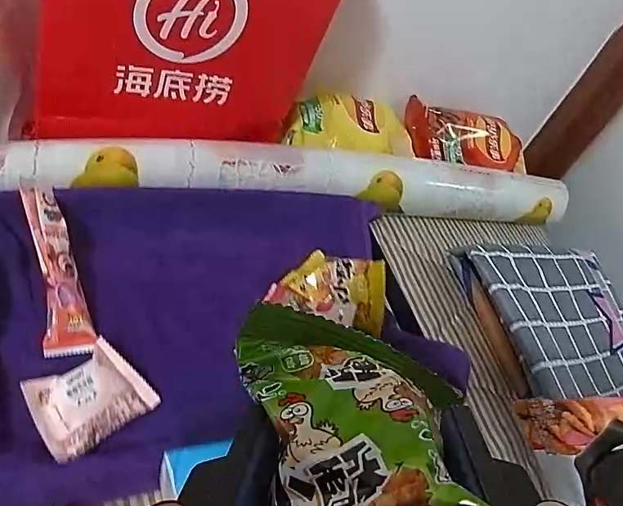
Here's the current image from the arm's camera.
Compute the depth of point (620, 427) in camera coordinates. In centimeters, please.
About 11.4 cm.
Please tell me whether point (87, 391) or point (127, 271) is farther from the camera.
Point (127, 271).
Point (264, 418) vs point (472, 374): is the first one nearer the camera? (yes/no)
Yes.
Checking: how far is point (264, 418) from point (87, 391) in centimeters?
About 20.7 cm.
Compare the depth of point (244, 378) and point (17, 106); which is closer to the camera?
Point (244, 378).
